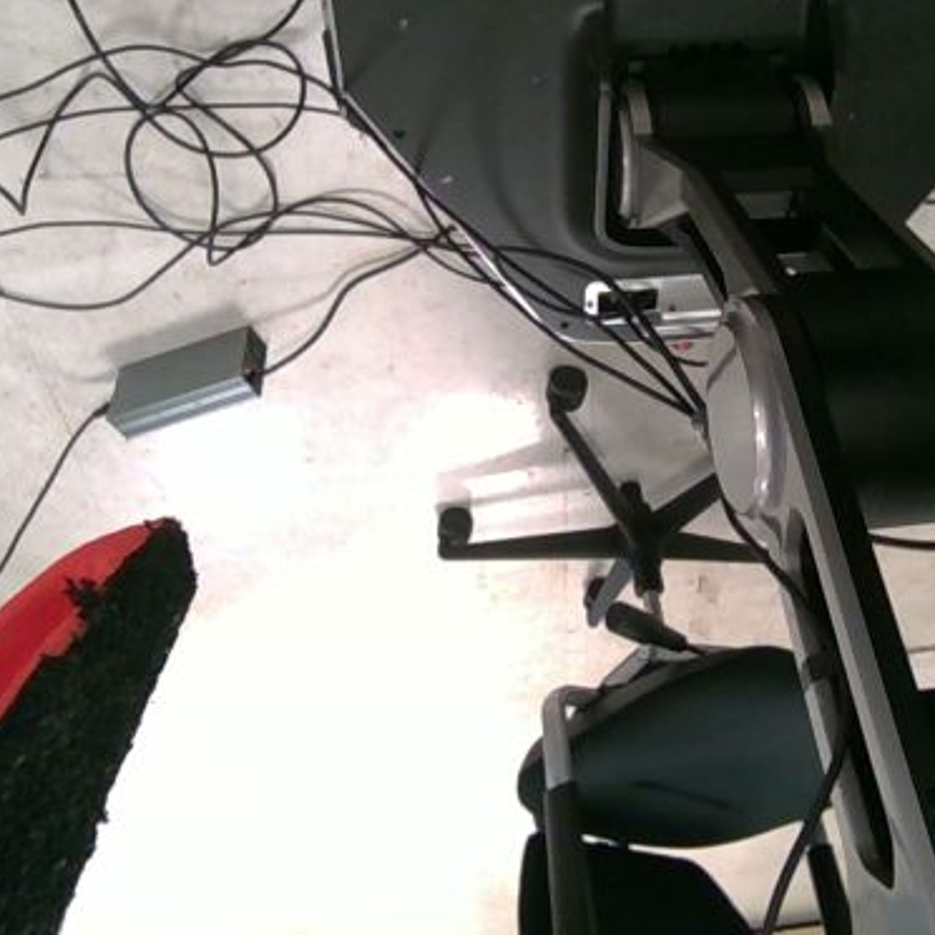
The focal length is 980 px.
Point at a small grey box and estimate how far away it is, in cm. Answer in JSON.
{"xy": [192, 380], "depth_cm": 130.8}
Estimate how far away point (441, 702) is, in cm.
212.3
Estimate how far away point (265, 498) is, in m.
1.584
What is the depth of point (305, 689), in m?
2.020
